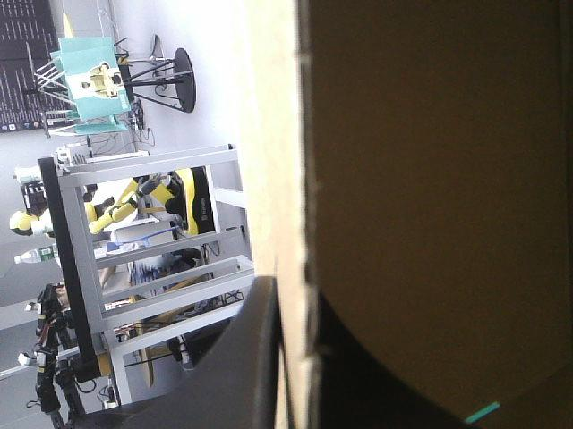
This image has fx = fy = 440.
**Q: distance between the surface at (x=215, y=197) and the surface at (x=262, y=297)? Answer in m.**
Somewhere around 2.90 m.

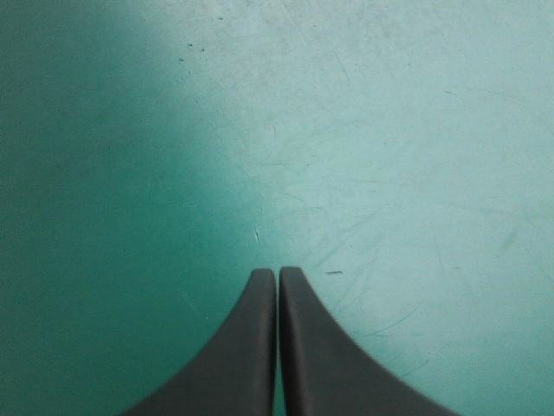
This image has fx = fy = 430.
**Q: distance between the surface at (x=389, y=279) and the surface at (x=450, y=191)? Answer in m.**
Somewhere around 0.06 m.

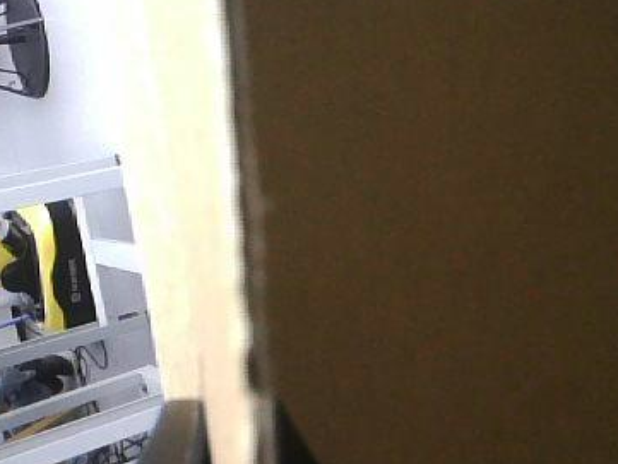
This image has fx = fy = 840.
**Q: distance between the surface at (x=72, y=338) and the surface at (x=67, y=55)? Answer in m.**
Somewhere around 1.06 m.

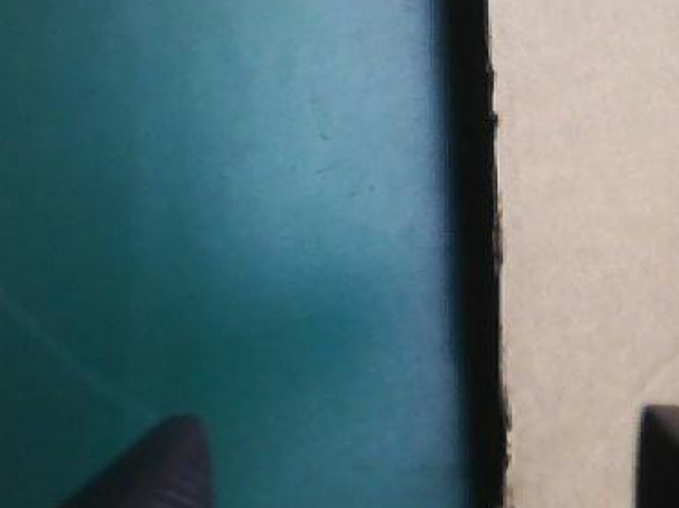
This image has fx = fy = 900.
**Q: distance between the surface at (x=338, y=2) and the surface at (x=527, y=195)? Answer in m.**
Somewhere around 0.06 m.

